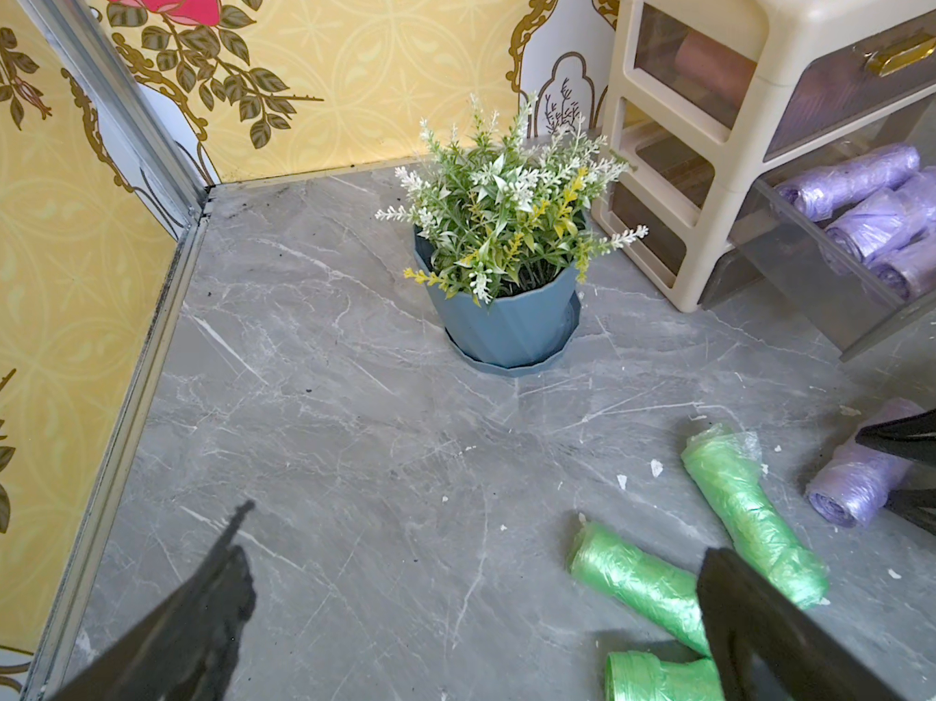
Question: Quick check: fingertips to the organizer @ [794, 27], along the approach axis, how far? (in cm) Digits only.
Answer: 22

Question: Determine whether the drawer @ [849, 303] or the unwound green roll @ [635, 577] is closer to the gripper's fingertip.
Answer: unwound green roll

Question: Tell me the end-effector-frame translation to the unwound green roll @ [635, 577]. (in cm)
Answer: right by 11, then down by 19, then forward by 13

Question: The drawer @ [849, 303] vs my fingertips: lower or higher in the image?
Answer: higher

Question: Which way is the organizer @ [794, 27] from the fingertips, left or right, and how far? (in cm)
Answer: right by 18

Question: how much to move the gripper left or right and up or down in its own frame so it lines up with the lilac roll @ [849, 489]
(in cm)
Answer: right by 26, then down by 15

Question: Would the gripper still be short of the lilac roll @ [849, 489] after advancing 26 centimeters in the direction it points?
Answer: no

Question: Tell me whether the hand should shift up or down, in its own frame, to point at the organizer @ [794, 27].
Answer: up

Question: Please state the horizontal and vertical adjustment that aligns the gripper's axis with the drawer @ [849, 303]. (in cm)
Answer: right by 24, then down by 4

